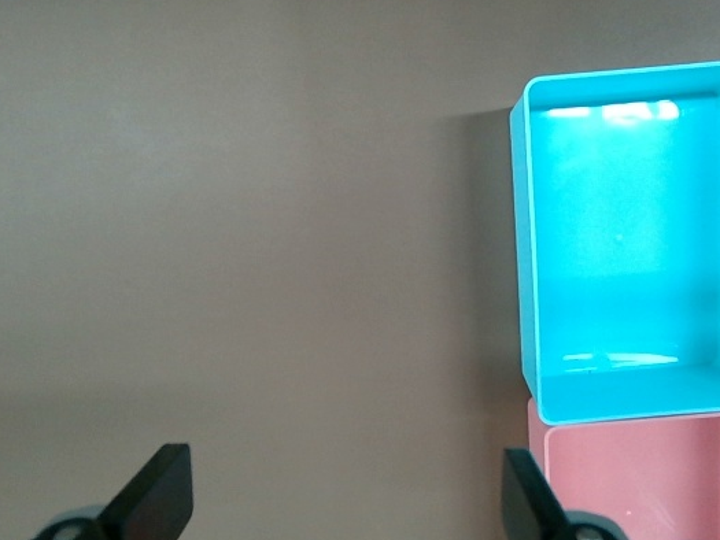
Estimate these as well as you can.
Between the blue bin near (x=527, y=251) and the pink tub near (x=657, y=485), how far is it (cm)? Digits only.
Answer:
33.9
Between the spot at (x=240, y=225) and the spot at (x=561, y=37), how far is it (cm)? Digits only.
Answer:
39.1
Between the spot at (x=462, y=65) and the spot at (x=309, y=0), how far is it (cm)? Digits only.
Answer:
17.1
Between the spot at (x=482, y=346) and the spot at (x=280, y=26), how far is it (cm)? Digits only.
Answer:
40.3
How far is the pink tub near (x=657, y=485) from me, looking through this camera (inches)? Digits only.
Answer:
23.5
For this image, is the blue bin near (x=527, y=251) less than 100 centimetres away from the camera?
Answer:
Yes
